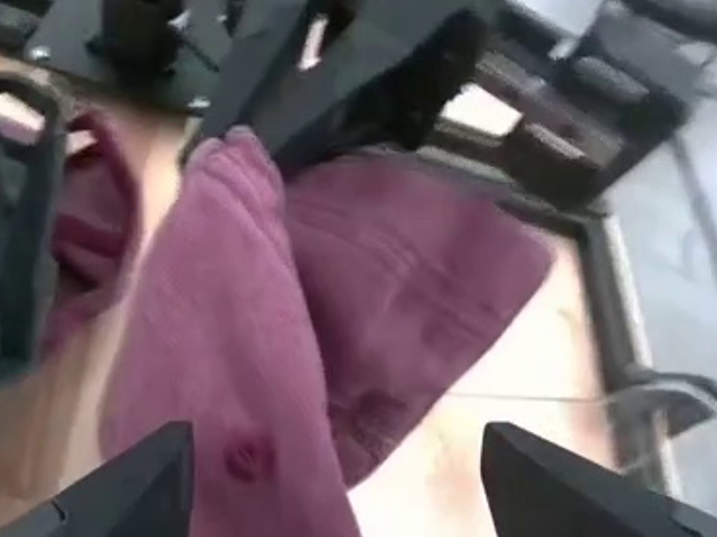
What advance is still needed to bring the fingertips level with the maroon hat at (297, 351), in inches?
0.3 inches
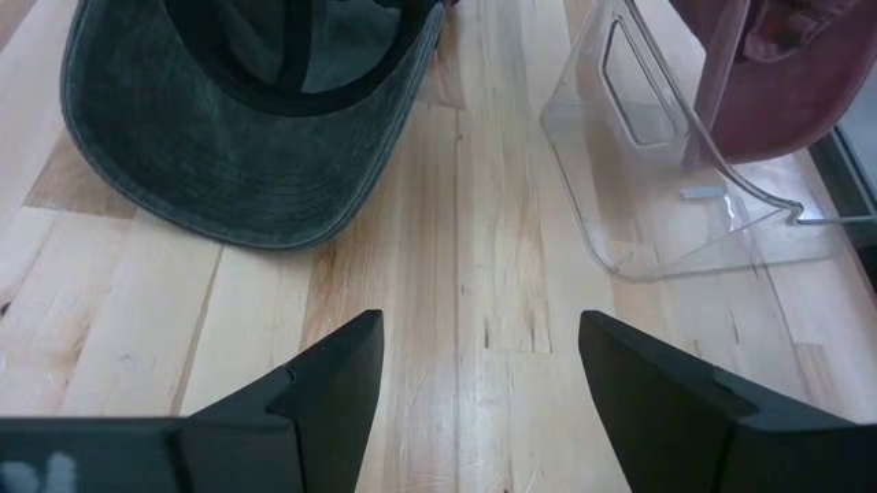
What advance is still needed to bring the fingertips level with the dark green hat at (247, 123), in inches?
5.6 inches
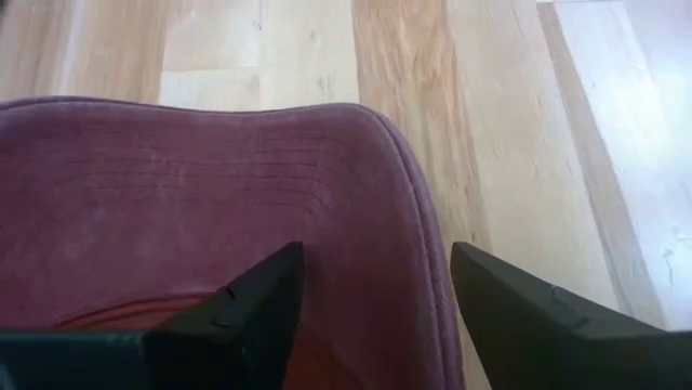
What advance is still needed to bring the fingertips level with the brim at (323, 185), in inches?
0.8 inches
